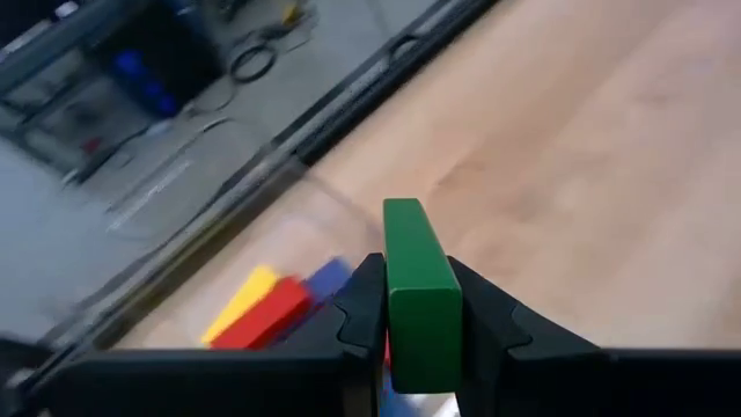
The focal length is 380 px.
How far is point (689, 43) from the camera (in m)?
0.311
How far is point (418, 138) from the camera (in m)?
0.341
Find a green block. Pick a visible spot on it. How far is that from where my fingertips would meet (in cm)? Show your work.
Where the fingertips would meet: at (408, 277), depth ≈ 11.0 cm
Green block: at (425, 299), depth ≈ 7.5 cm
Forward = object depth − fingertip depth = 7.5 − 11.0 = -3.5 cm
Right of the fingertips ≈ 0.0 cm
Down from the fingertips ≈ -0.1 cm
Total distance = √(forward² + right² + down²) = √((-3.5)² + 0.0² + (-0.1)²) = 3.5 cm
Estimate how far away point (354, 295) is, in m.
0.079
